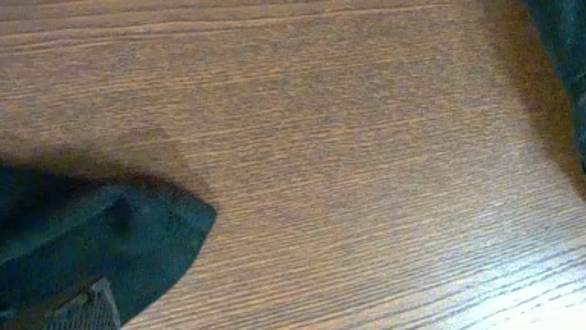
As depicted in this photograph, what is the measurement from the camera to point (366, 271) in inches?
9.32

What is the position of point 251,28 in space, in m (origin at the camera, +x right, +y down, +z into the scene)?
(-0.018, -0.062, 0.224)

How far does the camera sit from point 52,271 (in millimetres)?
209

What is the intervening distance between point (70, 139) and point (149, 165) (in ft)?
0.110

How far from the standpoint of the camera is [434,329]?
0.794 feet

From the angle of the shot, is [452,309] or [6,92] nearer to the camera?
[6,92]

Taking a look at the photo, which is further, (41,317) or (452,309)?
(452,309)

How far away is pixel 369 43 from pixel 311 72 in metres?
0.031

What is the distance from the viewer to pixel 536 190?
0.793 feet

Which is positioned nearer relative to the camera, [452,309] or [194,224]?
[194,224]

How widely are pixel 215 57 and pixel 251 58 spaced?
0.052ft

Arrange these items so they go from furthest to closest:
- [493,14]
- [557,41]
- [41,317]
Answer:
[493,14] → [557,41] → [41,317]

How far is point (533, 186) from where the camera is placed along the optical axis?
24.1 cm

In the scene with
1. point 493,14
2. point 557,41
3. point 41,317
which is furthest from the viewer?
point 493,14

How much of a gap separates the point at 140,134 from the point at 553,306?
0.720 ft

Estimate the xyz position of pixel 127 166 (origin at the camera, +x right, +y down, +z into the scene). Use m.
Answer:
(-0.070, 0.000, 0.224)

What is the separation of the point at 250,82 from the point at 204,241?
72mm

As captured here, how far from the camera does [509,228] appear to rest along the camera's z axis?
0.242 metres

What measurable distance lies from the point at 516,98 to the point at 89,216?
20.1cm

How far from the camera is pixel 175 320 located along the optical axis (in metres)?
0.231

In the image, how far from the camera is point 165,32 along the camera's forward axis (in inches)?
8.69

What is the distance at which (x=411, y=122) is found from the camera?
0.766 feet

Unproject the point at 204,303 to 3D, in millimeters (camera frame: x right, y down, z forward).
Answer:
(-38, 61, 232)
